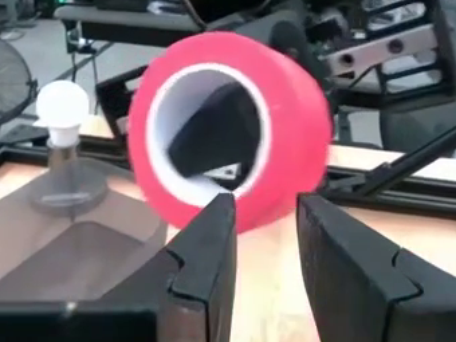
<question>Which gripper-frame move puts the fingers right at the red tape roll @ 215,59?
Options: left by 1.3 centimeters, down by 3.2 centimeters and forward by 2.7 centimeters | left by 1.3 centimeters, up by 3.2 centimeters and forward by 2.7 centimeters</question>
<answer>left by 1.3 centimeters, up by 3.2 centimeters and forward by 2.7 centimeters</answer>
